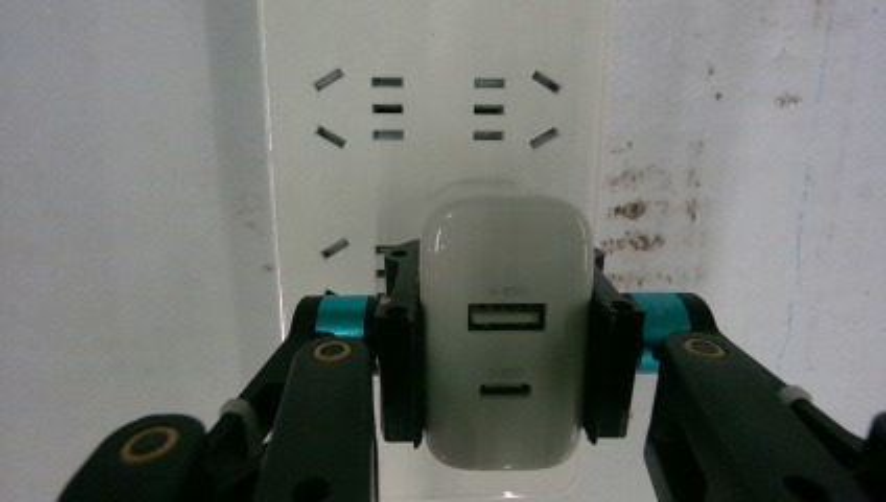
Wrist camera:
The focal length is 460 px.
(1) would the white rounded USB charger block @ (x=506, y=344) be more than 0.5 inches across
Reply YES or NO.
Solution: YES
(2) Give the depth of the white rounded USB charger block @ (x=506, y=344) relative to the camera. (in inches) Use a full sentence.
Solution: From the viewpoint of this photo, the white rounded USB charger block @ (x=506, y=344) is 3.3 inches away.
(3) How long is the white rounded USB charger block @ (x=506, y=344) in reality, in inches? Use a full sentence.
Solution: In the real world, the longest dimension of the white rounded USB charger block @ (x=506, y=344) is about 2.1 inches.
